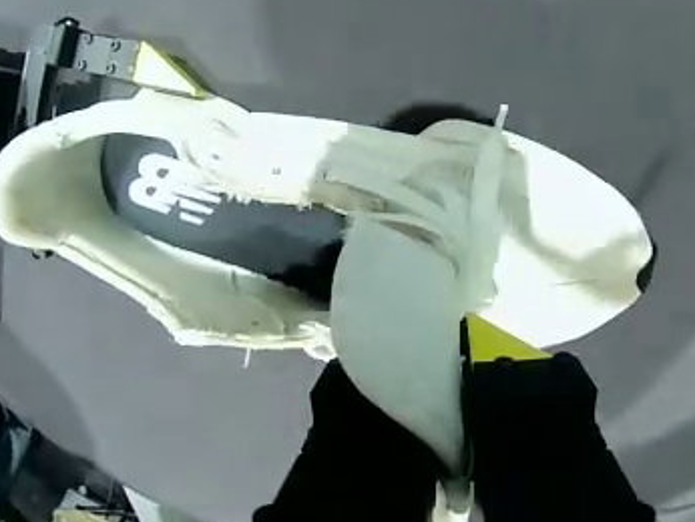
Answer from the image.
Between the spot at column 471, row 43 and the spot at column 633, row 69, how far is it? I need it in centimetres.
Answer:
9.1 centimeters
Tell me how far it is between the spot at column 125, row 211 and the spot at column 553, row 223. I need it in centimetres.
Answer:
20.3 centimeters
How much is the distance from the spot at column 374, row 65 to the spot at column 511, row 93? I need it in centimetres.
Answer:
7.1 centimeters
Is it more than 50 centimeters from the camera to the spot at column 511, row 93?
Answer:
no
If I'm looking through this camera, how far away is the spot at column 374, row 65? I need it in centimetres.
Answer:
19.5 centimeters
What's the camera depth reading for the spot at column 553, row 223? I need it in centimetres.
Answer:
14.7 centimeters
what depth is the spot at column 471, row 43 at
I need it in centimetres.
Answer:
18.3 centimeters
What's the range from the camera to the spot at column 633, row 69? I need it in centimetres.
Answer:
16.8 centimeters
